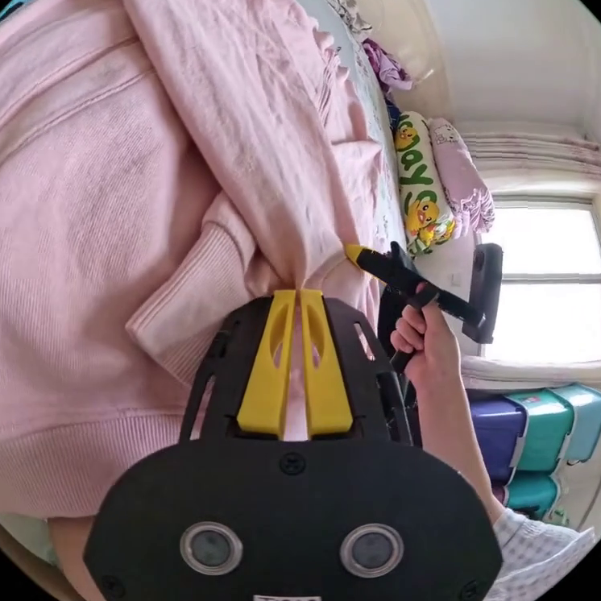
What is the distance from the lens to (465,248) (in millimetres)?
1473

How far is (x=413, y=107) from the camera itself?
147.4 cm

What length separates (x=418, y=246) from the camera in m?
1.398

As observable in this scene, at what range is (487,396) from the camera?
106.7 cm

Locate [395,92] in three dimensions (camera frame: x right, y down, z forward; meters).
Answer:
(0.836, -1.792, 1.341)

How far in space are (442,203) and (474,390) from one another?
3.783 ft

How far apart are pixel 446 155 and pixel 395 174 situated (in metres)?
0.405

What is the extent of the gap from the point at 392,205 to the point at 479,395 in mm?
1268

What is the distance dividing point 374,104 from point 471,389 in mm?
1723

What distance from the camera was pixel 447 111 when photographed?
1455 mm

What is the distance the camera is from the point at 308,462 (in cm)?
4.9

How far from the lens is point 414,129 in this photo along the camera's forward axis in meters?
1.162

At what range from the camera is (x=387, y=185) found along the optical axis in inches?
31.63

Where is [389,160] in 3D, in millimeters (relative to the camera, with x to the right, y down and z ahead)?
(459, -708, 970)

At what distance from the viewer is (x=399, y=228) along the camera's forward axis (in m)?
1.054

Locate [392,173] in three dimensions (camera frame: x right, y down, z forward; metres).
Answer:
(0.483, -0.652, 1.006)
